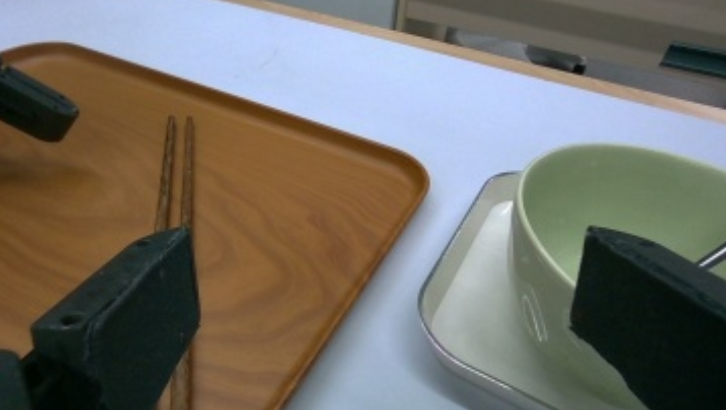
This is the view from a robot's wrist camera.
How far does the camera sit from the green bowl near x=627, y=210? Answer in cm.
About 21.5 cm
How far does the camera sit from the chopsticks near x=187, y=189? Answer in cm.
About 25.5 cm
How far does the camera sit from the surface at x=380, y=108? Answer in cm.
About 36.3 cm
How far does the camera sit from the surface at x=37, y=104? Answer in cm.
About 23.2 cm
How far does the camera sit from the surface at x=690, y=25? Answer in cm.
About 116.3 cm
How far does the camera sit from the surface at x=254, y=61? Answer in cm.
About 41.5 cm
